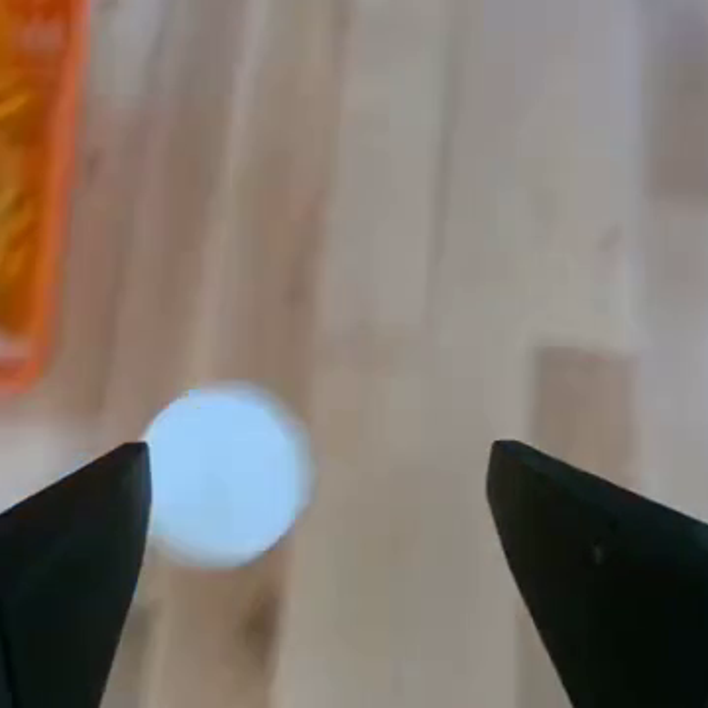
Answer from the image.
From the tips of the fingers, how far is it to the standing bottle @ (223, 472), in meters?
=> 0.059 m
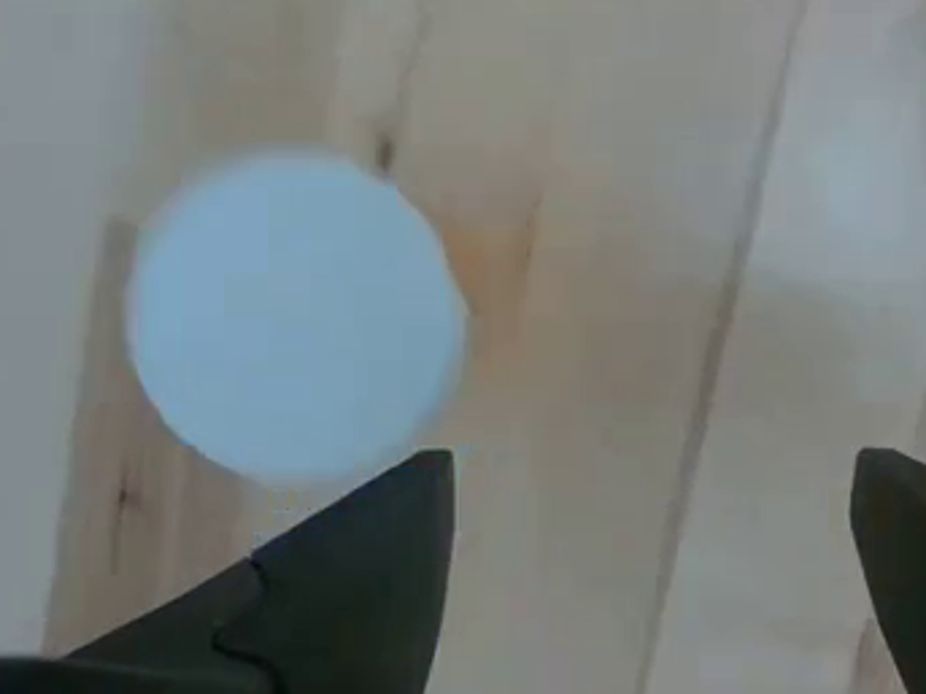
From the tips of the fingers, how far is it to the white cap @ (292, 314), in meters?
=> 0.053 m
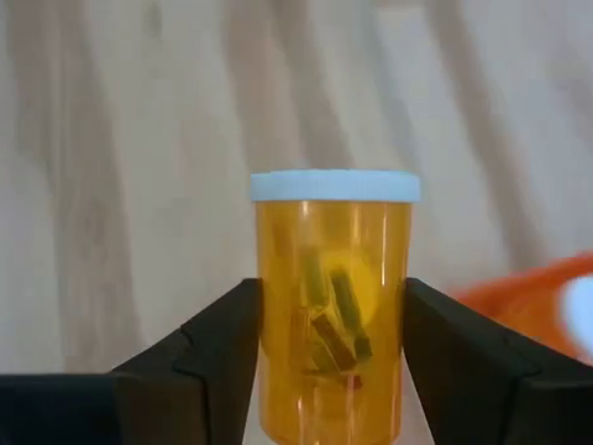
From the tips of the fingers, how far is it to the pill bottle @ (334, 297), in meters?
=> 0.021 m
